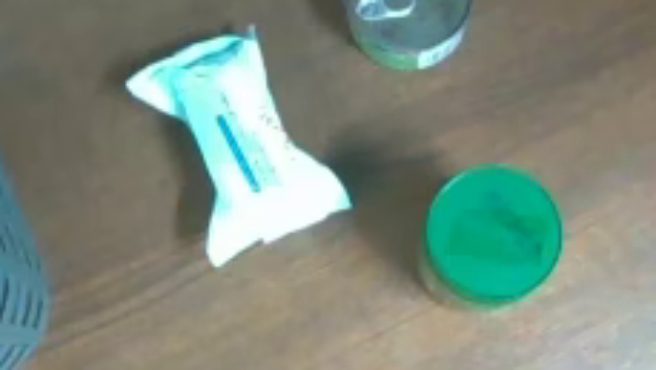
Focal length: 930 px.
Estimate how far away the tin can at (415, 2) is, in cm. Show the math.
Physical size ≈ 7.4 cm
Edges: (345, 2), (471, 2)
Apparent size = 471 - 345 = 126 px
Depth = focal length × physical size / apparent size = 930 × 7.4 / 126 = 54.6 cm
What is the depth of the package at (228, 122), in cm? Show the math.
Physical size ≈ 12.2 cm
Edges: (192, 48), (283, 236)
Apparent size = √((283 - 192)² + (236 - 48)²) = 209 px
Depth = focal length × physical size / apparent size = 930 × 12.2 / 209 = 54.3 cm
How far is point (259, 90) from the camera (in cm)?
52.5
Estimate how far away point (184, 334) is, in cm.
51.7
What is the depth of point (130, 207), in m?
0.540
